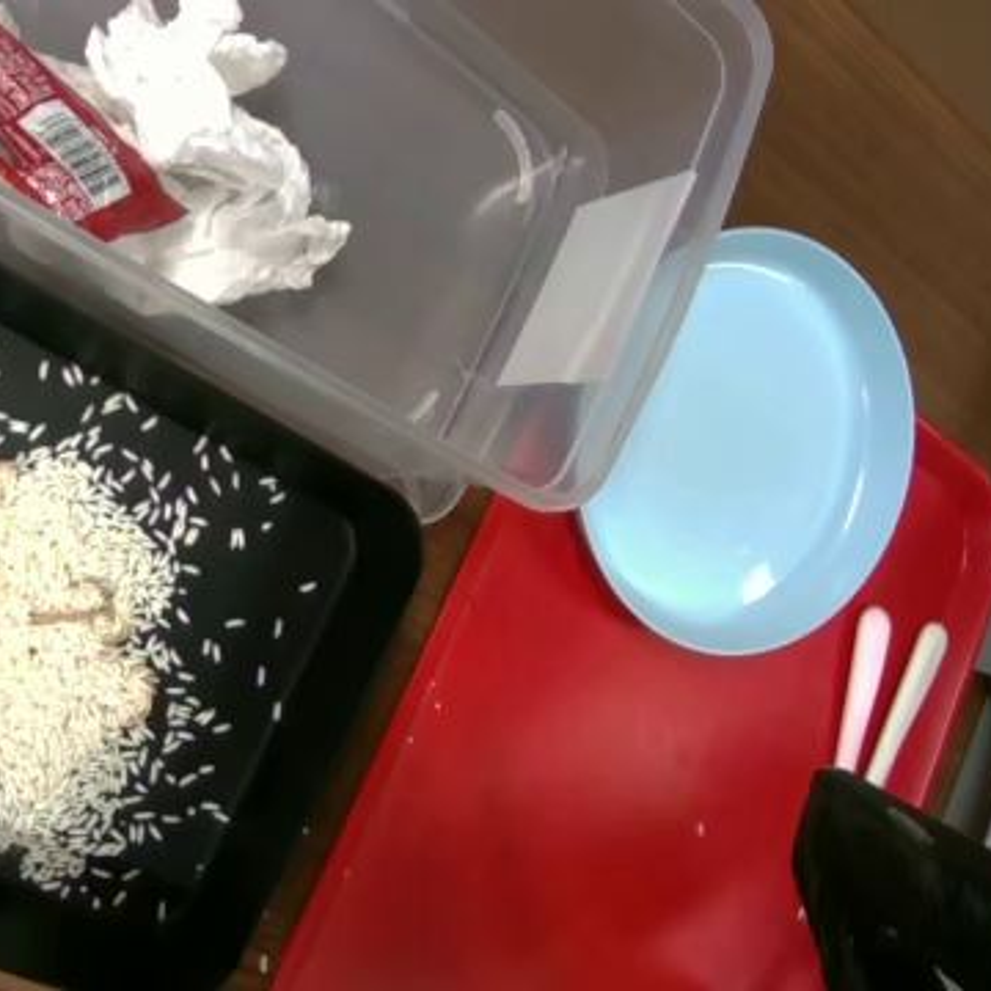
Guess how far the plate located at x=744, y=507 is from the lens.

0.420 meters.

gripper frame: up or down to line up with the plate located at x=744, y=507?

Down.

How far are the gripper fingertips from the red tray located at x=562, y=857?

0.325 meters.

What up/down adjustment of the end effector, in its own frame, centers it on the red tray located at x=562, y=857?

Down: 0.236 meters.

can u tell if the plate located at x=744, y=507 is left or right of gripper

Right.

